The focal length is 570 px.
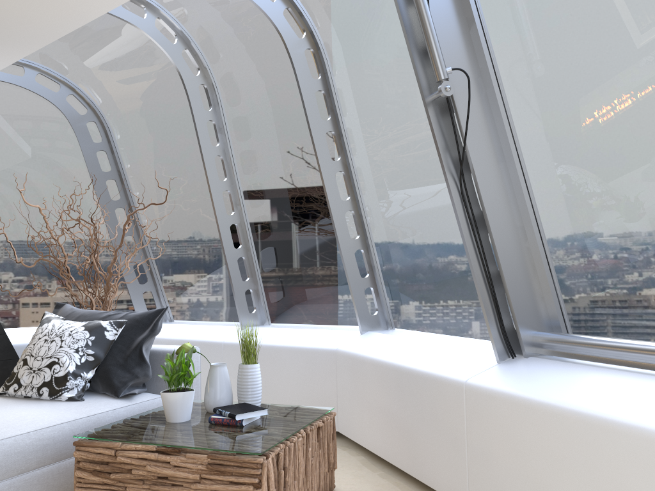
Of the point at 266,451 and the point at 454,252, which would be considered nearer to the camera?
the point at 266,451

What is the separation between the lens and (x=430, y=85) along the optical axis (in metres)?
2.64

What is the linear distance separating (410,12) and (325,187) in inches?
63.7

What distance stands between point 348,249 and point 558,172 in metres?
1.93

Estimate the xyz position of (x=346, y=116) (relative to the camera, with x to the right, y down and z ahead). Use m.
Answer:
(0.13, -0.93, 4.05)

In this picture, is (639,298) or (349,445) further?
(349,445)

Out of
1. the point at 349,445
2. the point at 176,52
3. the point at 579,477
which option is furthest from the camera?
the point at 176,52

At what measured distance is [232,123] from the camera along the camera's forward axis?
4774 millimetres

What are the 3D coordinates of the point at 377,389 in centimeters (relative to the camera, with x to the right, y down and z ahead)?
(30, 87, 342)

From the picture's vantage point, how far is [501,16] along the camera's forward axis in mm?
2492

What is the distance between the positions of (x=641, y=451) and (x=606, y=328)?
796 mm

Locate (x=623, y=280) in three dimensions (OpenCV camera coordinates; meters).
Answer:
(1.20, 0.14, 2.30)

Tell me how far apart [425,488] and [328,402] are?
1.18 metres

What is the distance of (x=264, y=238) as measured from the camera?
4900 mm

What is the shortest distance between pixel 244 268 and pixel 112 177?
70.3 inches

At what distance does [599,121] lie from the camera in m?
2.20

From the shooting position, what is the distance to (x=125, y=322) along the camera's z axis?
3.58 m

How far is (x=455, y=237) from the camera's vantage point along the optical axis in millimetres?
3267

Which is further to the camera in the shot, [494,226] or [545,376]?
[494,226]

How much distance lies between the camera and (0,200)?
5.19m

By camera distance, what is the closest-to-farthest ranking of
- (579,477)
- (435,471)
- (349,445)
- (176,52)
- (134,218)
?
(579,477)
(435,471)
(349,445)
(176,52)
(134,218)

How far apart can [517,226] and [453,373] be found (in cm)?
77

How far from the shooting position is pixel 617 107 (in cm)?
211
